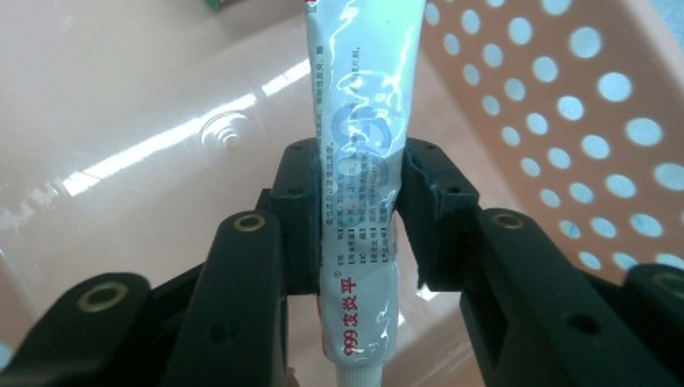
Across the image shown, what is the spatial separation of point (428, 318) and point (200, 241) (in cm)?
10.2

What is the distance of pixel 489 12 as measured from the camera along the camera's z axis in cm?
12.2

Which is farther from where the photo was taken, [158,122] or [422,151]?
[158,122]

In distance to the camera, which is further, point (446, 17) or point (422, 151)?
point (446, 17)

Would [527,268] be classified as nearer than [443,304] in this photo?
Yes

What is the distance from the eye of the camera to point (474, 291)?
76mm

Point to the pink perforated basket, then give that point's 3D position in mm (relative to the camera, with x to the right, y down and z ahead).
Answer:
(553, 118), at (74, -26, 124)

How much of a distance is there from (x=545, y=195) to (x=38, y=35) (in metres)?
0.220

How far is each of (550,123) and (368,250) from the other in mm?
84

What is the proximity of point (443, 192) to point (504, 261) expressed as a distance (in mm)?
19

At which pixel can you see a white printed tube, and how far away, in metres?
(363, 102), 0.084 metres

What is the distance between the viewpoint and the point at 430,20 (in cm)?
15.0

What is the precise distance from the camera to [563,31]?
0.104 meters

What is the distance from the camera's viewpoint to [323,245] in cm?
9.3

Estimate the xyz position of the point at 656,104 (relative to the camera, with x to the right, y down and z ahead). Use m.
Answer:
(0.083, -0.024, 0.094)

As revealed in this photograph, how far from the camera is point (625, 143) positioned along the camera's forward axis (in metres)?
0.106

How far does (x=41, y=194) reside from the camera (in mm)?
139

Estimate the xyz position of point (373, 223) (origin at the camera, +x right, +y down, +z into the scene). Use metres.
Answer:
(0.008, 0.008, 0.094)

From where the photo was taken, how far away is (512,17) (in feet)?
0.381
